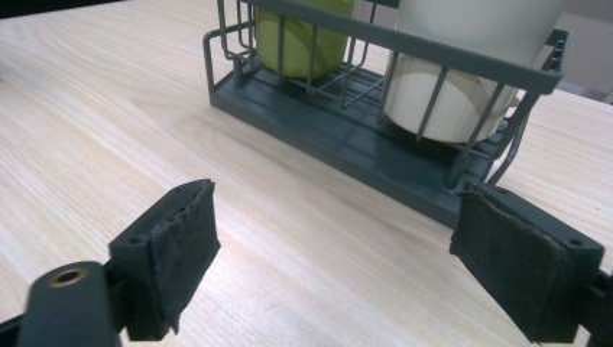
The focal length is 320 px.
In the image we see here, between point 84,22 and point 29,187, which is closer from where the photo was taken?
point 29,187

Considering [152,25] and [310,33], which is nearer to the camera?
[310,33]

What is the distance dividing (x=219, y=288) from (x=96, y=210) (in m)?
0.095

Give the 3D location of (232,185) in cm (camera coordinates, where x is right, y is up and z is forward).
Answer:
(-5.0, -0.9, 21.5)

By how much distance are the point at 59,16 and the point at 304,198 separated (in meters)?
0.450

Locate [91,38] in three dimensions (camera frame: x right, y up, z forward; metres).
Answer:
(-0.259, 0.163, 0.377)

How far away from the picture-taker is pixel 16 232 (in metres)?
0.174

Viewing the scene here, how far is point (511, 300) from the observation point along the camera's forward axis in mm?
75

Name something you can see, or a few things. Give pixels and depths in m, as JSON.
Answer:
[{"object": "green bottle", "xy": [304, 44], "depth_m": 0.212}, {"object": "rack", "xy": [375, 145], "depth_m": 0.228}]

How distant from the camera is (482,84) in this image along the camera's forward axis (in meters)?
0.159

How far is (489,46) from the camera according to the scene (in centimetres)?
15.0

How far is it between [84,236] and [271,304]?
113 millimetres

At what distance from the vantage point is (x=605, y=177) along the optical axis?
0.264 meters

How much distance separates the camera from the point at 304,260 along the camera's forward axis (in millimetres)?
177

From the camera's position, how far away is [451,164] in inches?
8.41

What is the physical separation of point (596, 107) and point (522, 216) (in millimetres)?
417

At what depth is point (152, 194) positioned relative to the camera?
0.203 m

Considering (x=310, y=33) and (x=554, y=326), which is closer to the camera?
(x=554, y=326)
